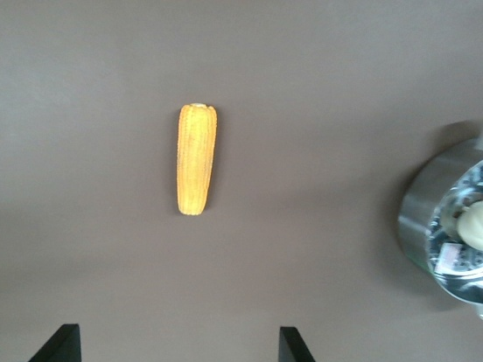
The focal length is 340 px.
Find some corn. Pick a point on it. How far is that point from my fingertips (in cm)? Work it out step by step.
Where the fingertips would meet: at (182, 334), depth ≈ 16.4 cm
Corn: at (198, 117), depth ≈ 44.1 cm
Forward = object depth - fingertip depth = 44.1 - 16.4 = 27.7 cm
Right of the fingertips ≈ 0.2 cm
Down from the fingertips ≈ -18.2 cm
Total distance = √(forward² + right² + down²) = √(27.7² + 0.2² + (-18.2)²) = 33.1 cm
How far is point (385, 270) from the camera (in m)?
0.570
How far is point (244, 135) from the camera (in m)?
0.494
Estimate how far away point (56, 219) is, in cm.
53.5
